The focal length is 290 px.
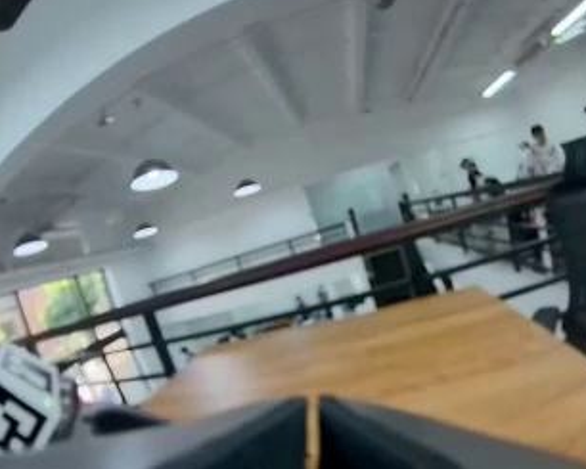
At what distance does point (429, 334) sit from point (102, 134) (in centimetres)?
514.0

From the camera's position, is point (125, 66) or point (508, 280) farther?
point (508, 280)

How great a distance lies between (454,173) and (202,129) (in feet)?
17.247

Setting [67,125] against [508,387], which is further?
[67,125]

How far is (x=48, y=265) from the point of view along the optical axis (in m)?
4.577

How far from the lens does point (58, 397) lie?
0.673 feet

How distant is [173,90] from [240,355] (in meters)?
4.254

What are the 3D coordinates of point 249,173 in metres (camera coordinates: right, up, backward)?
(-1.008, 1.435, -6.677)

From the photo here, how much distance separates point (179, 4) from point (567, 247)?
1.868 m

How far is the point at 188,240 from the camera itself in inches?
272.92

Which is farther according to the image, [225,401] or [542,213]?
[542,213]

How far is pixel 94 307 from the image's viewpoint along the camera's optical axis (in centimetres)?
574.8

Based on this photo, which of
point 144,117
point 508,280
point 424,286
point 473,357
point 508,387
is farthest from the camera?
point 144,117

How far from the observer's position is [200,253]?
22.717ft

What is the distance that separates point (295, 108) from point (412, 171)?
2.845 meters

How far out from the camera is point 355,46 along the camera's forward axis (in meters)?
3.795

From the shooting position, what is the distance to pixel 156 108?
401.7 cm

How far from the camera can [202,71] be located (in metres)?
3.726

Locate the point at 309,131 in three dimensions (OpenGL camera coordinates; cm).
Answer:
(35.5, 236.6, -641.8)

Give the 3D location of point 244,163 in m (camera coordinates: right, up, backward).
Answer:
(-1.146, 1.665, -6.678)

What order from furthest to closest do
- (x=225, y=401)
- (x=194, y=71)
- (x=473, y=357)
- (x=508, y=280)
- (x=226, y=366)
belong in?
(x=194, y=71)
(x=508, y=280)
(x=226, y=366)
(x=225, y=401)
(x=473, y=357)

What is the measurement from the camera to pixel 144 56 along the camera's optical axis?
4.011 feet

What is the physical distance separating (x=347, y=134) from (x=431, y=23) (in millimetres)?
3024
